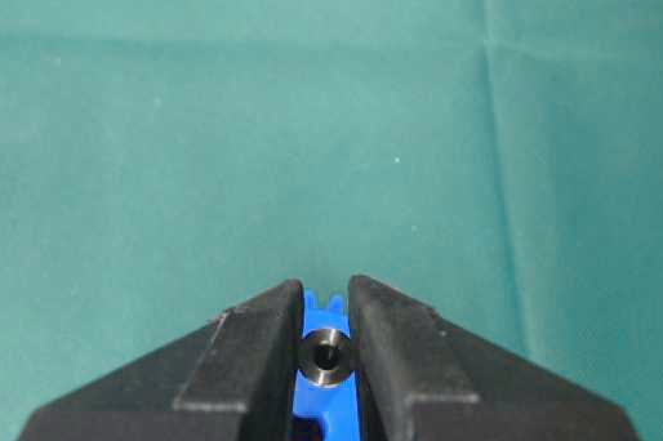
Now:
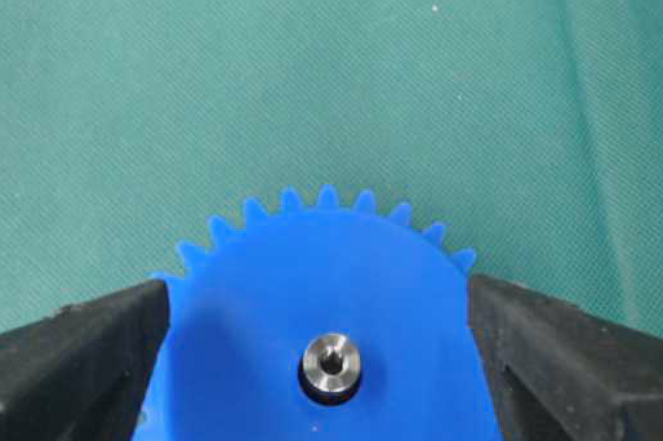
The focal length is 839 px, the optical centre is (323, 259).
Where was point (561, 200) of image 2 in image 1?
[489, 309]
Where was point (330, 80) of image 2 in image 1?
[315, 212]
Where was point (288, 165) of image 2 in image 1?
[280, 276]
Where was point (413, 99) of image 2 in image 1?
[378, 228]
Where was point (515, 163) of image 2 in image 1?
[454, 279]
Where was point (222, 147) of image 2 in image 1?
[230, 261]
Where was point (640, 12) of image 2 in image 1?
[556, 166]
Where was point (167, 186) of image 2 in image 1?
[186, 289]
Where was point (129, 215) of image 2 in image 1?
[157, 311]
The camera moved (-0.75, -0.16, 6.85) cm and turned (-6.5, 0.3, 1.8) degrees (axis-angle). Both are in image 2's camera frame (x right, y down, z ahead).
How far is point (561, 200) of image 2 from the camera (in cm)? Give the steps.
In image 1: (489, 309)
Lens distortion: small
With the camera's turn undone = (489, 309) rotated by (6.5, -0.3, -1.8) degrees = (484, 209)
Parallax in x = 484 − 561 = -77 px
Pixels from centre = 484 − 323 = 161 px
Depth = (focal length × move right − pixels from centre × move ahead) ÷ parallax = (839 × (-0.75) − 161 × 6.85) ÷ (-77) = (-629.25 − 1102.85) ÷ (-77) = -1732.1 ÷ (-77) = 22.5 cm
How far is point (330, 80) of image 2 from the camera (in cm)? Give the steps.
In image 1: (315, 212)
Lens distortion: small
With the camera's turn undone = (315, 212) rotated by (6.5, -0.3, -1.8) degrees = (307, 116)
Parallax in y = 116 − 80 = 36 px
Pixels from centre = 116 − 259 = -143 px
Depth = (focal length × move down − pixels from centre × move ahead) ÷ parallax = (839 × (-0.16) − (-143) × 6.85) ÷ 36 = (-134.24 − (-979.55)) ÷ 36 = 845.31 ÷ 36 = 23.5 cm
